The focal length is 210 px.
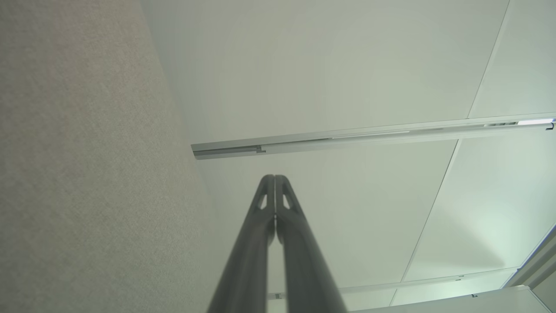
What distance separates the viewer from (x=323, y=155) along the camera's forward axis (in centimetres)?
83.0

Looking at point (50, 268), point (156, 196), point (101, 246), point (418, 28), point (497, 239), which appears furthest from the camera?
point (497, 239)

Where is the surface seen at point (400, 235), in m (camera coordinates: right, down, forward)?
(0.616, 0.362, 1.066)

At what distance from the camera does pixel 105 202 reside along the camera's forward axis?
0.619ft

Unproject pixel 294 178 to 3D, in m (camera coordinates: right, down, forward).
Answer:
(0.064, 0.061, 0.878)

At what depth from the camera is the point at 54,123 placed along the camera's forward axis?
149mm

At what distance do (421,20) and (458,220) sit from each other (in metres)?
0.947

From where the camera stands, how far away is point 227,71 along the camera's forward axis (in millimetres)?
666

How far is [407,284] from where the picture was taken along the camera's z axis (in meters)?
1.299

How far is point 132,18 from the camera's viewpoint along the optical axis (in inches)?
10.87

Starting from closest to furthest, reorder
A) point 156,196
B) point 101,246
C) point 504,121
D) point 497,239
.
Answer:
point 101,246 → point 156,196 → point 504,121 → point 497,239

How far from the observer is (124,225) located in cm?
20.8

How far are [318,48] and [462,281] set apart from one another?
1682 millimetres

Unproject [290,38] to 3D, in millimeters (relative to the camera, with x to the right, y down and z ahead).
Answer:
(34, -372, 630)

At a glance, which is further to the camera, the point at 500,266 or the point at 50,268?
the point at 500,266

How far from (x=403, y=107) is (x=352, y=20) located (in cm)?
33.8

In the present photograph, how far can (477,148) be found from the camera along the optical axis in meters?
0.829

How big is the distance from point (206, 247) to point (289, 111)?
50.3 cm

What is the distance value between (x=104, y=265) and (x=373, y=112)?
2.612ft

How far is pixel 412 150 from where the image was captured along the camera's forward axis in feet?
2.713

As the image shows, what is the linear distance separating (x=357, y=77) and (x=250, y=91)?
34.9cm

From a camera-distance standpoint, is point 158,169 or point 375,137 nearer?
point 158,169

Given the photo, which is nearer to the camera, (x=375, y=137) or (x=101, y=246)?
(x=101, y=246)
